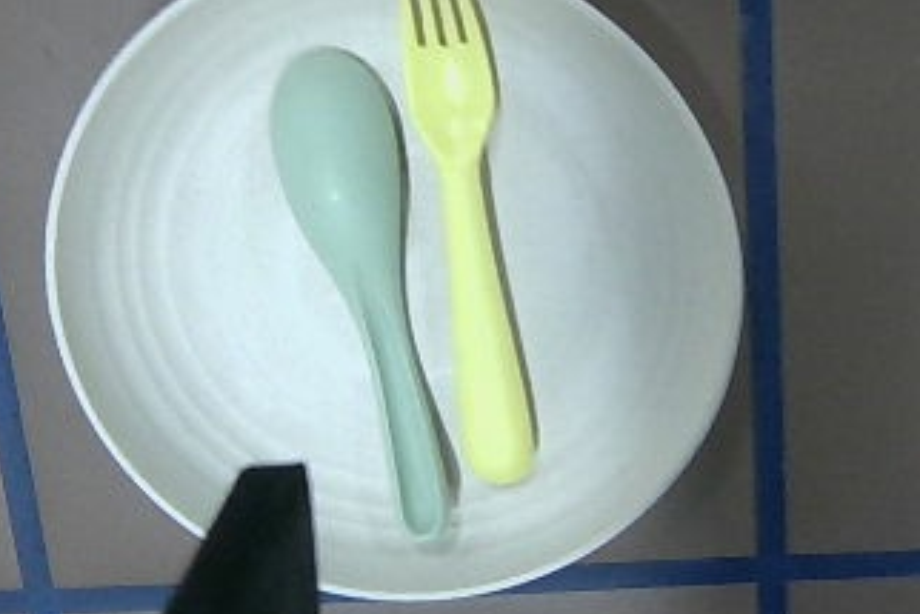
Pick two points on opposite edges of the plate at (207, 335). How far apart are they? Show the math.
Actual span ≈ 20.8 cm
Opposite edges: (73, 125), (717, 406)
Span in pixels = √((717 - 73)² + (406 - 125)²) = 703 px
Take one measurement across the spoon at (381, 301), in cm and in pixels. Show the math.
Actual span ≈ 15.1 cm
Opposite edges: (311, 53), (445, 522)
Span in pixels = √((445 - 311)² + (522 - 53)²) = 488 px
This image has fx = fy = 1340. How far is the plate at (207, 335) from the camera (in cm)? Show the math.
Depth = focal length · actual span / span in pixels = 1340 · 20.8 / 703 = 39.6 cm
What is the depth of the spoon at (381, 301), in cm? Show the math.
Depth = focal length · actual span / span in pixels = 1340 · 15.1 / 488 = 41.5 cm
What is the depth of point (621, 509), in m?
0.412
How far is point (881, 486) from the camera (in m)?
0.433
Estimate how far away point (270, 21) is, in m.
0.383
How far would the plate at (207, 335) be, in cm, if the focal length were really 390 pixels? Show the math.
Depth = focal length · actual span / span in pixels = 390 · 20.8 / 703 = 11.5 cm
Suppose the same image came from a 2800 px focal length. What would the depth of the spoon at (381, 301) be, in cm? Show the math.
Depth = focal length · actual span / span in pixels = 2800 · 15.1 / 488 = 86.6 cm
